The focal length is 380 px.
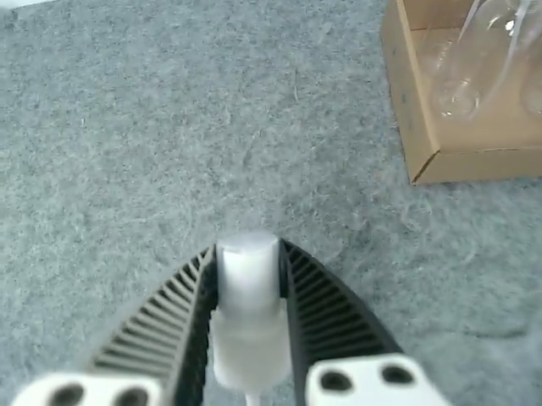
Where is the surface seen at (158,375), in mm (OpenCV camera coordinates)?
(-22, 34, 77)

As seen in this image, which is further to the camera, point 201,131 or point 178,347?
point 201,131

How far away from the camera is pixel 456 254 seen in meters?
0.25

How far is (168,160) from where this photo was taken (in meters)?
0.30

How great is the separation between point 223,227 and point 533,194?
0.707 ft

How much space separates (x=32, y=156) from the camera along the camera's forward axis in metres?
0.31

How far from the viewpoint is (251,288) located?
0.400 ft

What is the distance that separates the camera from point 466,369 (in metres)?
0.23

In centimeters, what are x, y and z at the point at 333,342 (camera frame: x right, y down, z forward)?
(1.4, 3.1, 8.6)

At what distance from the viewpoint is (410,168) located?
0.27m

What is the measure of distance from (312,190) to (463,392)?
15.5 centimetres

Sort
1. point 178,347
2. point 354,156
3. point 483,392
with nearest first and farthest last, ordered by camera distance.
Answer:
point 178,347, point 483,392, point 354,156

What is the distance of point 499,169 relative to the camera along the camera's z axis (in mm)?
259

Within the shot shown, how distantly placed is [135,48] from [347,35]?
0.18 metres

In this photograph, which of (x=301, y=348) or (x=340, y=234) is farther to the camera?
(x=340, y=234)

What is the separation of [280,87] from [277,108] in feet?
0.07

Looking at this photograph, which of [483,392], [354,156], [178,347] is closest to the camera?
[178,347]

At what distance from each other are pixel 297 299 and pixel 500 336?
0.645 feet

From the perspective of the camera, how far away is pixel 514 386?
0.740 ft

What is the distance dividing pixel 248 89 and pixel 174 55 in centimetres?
7.6

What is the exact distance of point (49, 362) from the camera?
254 mm

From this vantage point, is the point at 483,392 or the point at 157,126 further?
the point at 157,126

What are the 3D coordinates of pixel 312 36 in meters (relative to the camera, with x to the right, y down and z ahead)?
(0.037, -0.143, 0.325)
